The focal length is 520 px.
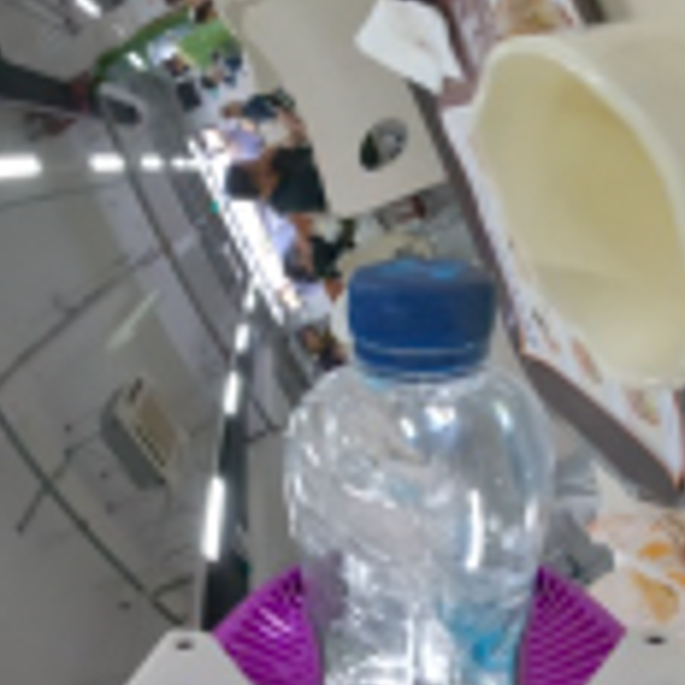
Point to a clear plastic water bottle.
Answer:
[410,522]

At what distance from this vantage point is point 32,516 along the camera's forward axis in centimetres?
307.8

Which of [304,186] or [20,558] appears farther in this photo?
[20,558]

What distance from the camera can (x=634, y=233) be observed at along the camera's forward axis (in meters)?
0.137

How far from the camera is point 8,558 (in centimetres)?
263.3

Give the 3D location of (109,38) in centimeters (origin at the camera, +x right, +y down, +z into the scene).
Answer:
(-316.9, -387.0, 522.6)

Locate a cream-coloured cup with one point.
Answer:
[658,180]

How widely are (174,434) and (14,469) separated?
5.280 feet

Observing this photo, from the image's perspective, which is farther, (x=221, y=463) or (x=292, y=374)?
(x=292, y=374)

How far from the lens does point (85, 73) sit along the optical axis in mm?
5478

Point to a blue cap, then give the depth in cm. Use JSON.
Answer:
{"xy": [422, 310], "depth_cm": 8.7}

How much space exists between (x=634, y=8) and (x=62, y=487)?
4367 millimetres

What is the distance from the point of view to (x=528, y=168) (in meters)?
0.141

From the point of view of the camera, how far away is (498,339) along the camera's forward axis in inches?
27.92

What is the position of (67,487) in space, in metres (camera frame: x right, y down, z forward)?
(-2.277, 1.120, 3.634)

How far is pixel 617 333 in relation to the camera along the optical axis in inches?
5.13

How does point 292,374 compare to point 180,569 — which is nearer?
point 180,569

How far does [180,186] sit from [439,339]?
818.6 centimetres

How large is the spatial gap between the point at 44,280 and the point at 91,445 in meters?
1.681

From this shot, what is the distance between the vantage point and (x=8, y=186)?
13.807 feet
